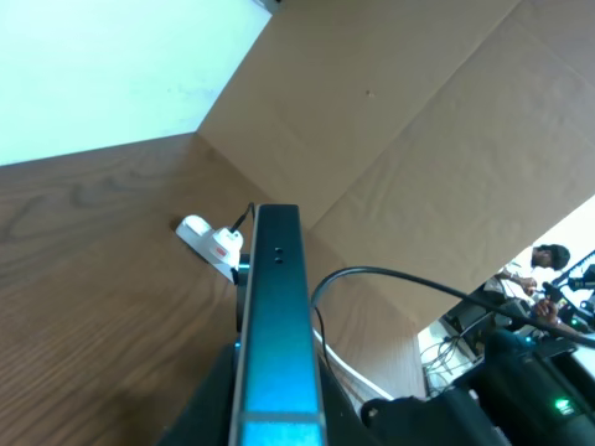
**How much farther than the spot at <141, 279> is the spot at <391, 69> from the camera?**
By about 0.371 m.

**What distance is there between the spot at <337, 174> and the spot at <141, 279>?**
Looks like 0.606 m.

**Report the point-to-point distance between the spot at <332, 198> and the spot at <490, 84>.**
Close to 0.429 m.

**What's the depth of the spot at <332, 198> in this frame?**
Approximately 1.047 m.

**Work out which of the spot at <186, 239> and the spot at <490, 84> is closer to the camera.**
The spot at <186, 239> is nearer the lens.

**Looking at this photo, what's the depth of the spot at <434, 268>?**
The depth is 1.025 m.

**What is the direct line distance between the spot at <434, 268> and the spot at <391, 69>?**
Somewhere around 0.487 m.

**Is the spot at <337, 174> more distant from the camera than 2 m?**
nope

